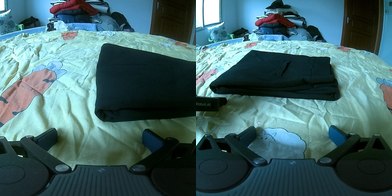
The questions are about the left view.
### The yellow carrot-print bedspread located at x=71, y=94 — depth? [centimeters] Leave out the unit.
20.6

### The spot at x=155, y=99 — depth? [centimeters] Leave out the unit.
15.4

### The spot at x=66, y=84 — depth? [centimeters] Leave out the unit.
23.0

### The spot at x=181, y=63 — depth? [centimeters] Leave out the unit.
24.8

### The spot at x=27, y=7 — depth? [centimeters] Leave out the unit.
203.3

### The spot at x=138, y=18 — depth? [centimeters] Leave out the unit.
205.1

